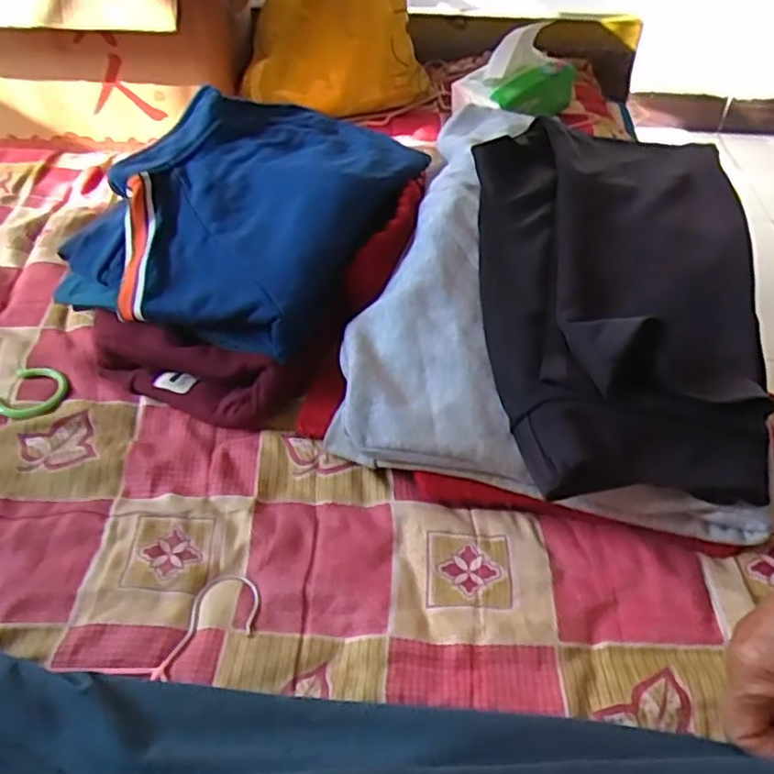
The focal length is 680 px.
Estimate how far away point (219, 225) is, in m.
0.588
